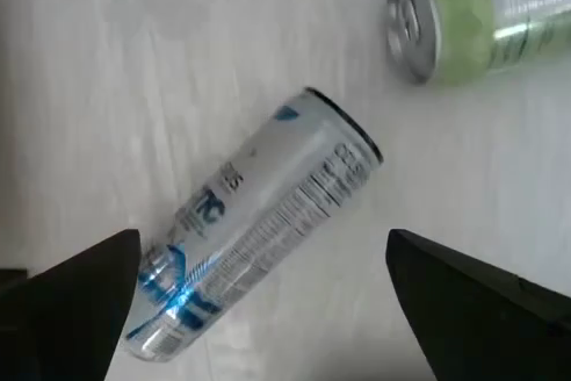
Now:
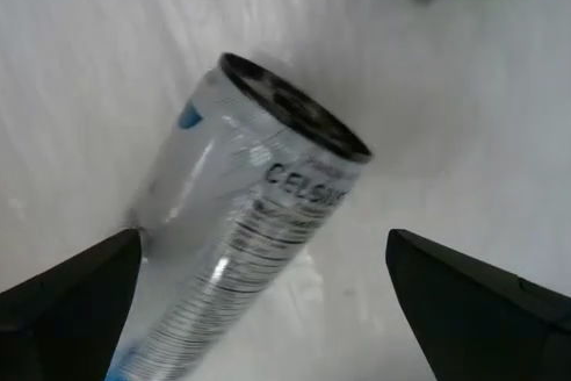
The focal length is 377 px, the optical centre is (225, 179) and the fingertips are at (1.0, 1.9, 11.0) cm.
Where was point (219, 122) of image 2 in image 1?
[310, 116]
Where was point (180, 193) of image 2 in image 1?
[273, 155]
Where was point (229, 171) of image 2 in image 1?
[312, 143]
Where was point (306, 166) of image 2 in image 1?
[356, 150]
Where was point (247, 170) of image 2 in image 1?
[324, 143]
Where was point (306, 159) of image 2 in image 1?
[357, 146]
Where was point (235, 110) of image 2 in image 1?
[321, 111]
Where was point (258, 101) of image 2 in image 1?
[335, 109]
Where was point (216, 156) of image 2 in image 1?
[304, 134]
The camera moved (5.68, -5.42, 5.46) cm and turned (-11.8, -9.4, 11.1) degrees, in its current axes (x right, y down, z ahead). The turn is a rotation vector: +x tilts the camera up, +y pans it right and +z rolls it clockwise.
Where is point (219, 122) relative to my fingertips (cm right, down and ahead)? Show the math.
In image 1: (310, 116)
Lens distortion: small
Corrected for the turn = (310, 116) rotated by (11.8, 9.4, -11.1) degrees = (362, 3)
Shift in x = 362 - 219 = 143 px
Pixels from centre = 362 - 225 = 137 px
Depth = (focal length * move right - pixels from centre * move ahead) / shift = (377 * 5.68 - 137 * 5.46) / 143 = (2141.36 - 748.02) / 143 = 1393.34 / 143 = 9.7 cm
Right of the camera = (x - centre x) * depth / focal length = (219 - 225) * 9.7 / 377 = -0.2 cm
Down from the camera = (y - centre y) * depth / focal length = (122 - 179) * 9.7 / 377 = -1.5 cm
From the fingertips = (right, down, depth) - fingertips = (-0.2, -1.5, 9.7) - (1.0, 1.9, 11.0) = (-1.2, -3.4, -1.3) cm
Would the fingertips close on that exact spot? no
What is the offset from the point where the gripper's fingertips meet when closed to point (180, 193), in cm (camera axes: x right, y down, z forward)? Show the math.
In image 1: (273, 155)
Lens distortion: small
Corrected for the turn = (273, 155) rotated by (11.8, 9.4, -11.1) degrees = (327, 57)
Shift in x = 327 - 180 = 147 px
Pixels from centre = 327 - 225 = 102 px
Depth = (focal length * move right - pixels from centre * move ahead) / shift = (377 * 5.68 - 102 * 5.46) / 147 = (2141.36 - 556.92) / 147 = 1584.44 / 147 = 10.8 cm
Right of the camera = (x - centre x) * depth / focal length = (180 - 225) * 10.8 / 377 = -1.3 cm
Down from the camera = (y - centre y) * depth / focal length = (193 - 179) * 10.8 / 377 = 0.4 cm
From the fingertips = (right, down, depth) - fingertips = (-1.3, 0.4, 10.8) - (1.0, 1.9, 11.0) = (-2.3, -1.5, -0.2) cm
Would the fingertips close on that exact spot? maybe
